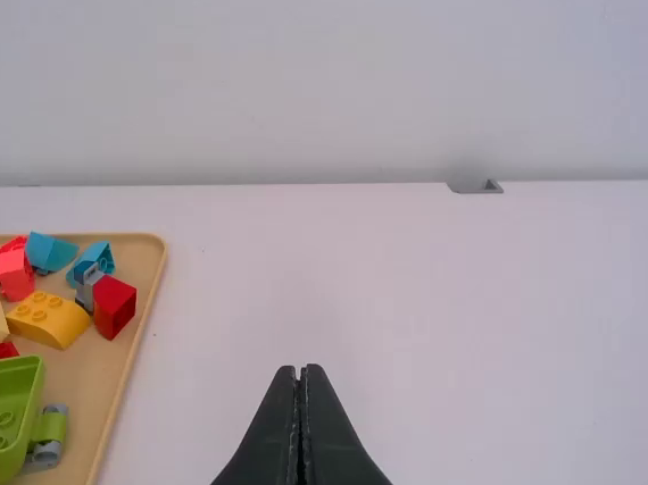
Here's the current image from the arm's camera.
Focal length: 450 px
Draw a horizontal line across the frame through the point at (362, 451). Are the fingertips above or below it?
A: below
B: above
B
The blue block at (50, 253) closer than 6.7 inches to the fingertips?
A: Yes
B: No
B
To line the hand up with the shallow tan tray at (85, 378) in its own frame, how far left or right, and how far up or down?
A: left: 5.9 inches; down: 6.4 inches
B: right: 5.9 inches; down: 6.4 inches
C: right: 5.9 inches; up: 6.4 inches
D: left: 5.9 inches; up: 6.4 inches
A
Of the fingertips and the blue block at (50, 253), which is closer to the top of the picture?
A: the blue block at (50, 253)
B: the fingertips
A
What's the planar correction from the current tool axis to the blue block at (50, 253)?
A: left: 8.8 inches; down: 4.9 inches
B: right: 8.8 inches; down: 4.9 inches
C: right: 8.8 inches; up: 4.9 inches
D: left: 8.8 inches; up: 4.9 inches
A
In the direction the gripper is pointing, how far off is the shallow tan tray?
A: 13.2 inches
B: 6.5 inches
B
